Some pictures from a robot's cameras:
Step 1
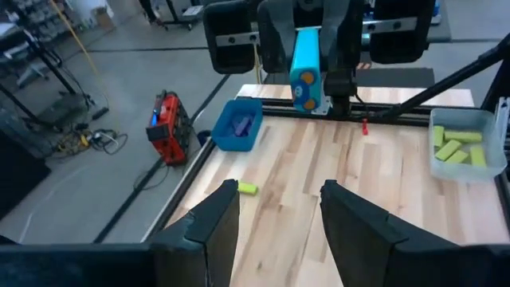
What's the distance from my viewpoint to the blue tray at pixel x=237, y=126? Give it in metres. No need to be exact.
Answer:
0.9 meters
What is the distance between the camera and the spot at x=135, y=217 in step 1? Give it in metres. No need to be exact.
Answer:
1.8 meters
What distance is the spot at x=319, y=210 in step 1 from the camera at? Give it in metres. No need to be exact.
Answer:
0.6 meters
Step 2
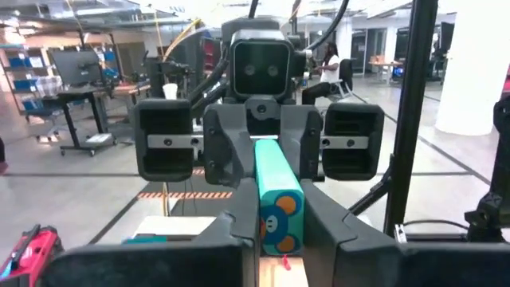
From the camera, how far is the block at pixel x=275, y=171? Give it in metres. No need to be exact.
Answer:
0.1 meters
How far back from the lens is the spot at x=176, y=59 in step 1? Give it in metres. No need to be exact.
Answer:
3.6 meters
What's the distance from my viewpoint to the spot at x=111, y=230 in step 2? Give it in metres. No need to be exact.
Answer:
2.2 meters
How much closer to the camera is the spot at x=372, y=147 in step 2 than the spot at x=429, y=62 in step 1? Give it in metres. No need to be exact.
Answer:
2.1 meters
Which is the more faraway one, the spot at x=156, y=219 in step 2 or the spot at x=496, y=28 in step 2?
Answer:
The spot at x=496, y=28 in step 2
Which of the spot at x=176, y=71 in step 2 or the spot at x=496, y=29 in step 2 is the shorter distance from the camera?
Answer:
The spot at x=176, y=71 in step 2
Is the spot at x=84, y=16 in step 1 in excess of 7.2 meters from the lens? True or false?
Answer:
False
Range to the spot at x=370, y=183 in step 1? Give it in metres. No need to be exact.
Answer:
0.6 meters
